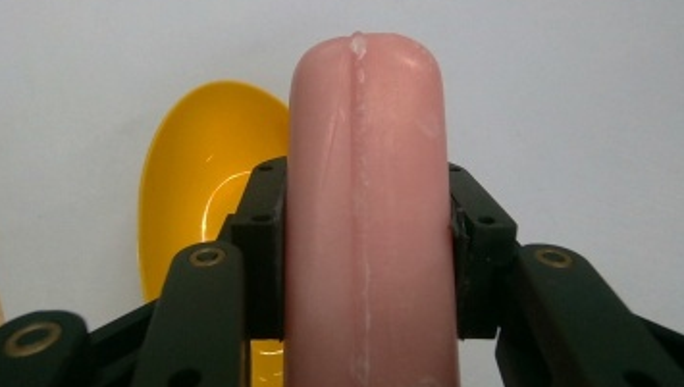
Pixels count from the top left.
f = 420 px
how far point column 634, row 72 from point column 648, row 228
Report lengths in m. 0.097 meters
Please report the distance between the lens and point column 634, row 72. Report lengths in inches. 9.9 inches
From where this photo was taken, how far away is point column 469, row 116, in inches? 9.0 inches
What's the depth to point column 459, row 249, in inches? 3.3 inches
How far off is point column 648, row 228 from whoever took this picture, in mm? 217 millimeters
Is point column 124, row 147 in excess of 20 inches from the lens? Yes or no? No
